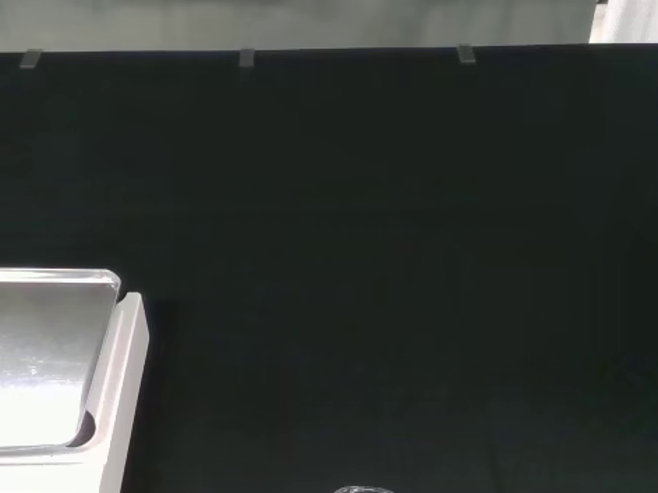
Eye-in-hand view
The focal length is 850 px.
Of the surface at column 494, row 110 and the surface at column 604, row 432, the one in front from the camera's view is the surface at column 604, row 432.
The surface at column 92, row 27 appears at a camera distance of 50.2 inches.
The actual distance between the surface at column 604, row 432 and the surface at column 34, row 99 is close to 27.1 inches.
